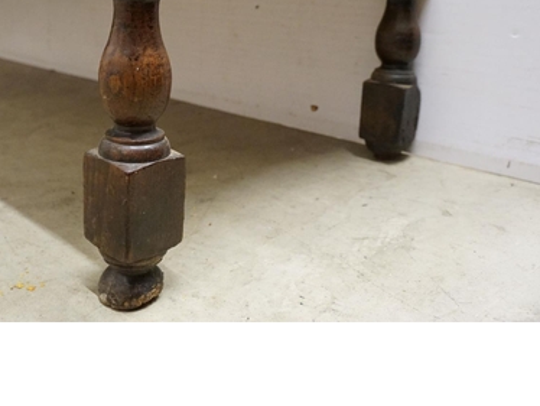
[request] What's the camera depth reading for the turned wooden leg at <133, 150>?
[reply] 912 mm
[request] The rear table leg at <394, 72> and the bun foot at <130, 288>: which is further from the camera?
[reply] the rear table leg
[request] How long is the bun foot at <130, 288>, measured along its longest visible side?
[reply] 61 mm
